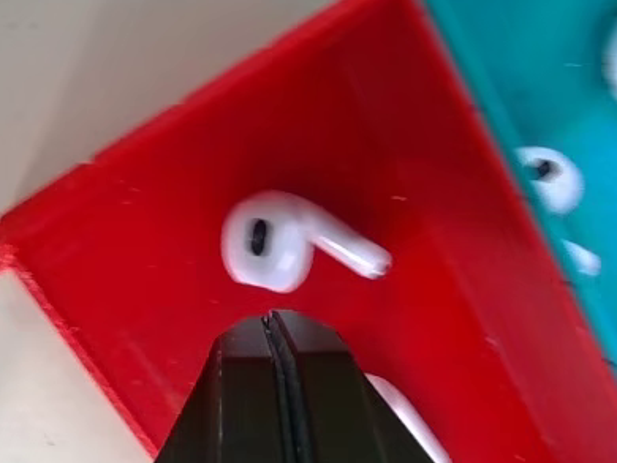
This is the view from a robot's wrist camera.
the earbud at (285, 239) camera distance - 0.11 m
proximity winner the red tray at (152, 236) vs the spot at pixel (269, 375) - The spot at pixel (269, 375)
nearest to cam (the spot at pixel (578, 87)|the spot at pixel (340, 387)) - The spot at pixel (340, 387)
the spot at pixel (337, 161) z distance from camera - 0.13 m
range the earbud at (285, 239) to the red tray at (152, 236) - 0.03 m
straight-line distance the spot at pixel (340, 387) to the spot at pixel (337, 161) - 0.07 m
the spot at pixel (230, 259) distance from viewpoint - 0.11 m
